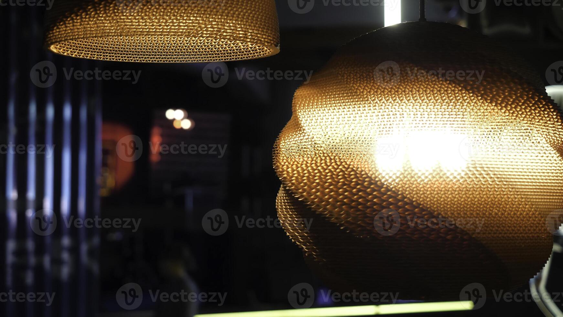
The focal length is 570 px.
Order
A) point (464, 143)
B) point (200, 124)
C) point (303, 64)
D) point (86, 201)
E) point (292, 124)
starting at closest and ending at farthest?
point (464, 143), point (292, 124), point (86, 201), point (303, 64), point (200, 124)

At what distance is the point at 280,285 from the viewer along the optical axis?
553cm

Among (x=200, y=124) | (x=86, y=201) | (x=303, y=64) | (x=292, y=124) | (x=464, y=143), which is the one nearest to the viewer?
(x=464, y=143)

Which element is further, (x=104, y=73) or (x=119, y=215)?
(x=119, y=215)

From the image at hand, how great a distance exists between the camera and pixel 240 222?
233 inches

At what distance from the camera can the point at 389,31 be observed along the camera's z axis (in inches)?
27.4

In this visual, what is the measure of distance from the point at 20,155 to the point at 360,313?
3.16 m

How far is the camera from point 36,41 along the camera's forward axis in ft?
12.1

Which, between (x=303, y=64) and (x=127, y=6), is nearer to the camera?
(x=127, y=6)

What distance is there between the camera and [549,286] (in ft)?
18.9

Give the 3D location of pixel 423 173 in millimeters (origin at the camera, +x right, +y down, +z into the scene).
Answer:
(156, 16, 622)

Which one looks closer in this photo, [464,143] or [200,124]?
[464,143]

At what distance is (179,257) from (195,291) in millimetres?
229

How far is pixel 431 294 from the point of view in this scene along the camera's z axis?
0.67 m

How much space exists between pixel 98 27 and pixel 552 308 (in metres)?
2.20

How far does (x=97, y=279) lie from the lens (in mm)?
3961

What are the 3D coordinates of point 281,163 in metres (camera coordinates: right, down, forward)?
(0.00, 0.01, 0.74)

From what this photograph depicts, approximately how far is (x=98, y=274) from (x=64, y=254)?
0.31m

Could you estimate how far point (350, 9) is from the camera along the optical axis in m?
4.35

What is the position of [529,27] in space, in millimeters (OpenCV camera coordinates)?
(1709, -904, 3902)

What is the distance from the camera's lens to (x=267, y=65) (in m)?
5.28

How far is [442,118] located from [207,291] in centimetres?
530

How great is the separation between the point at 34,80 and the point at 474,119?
3.60m
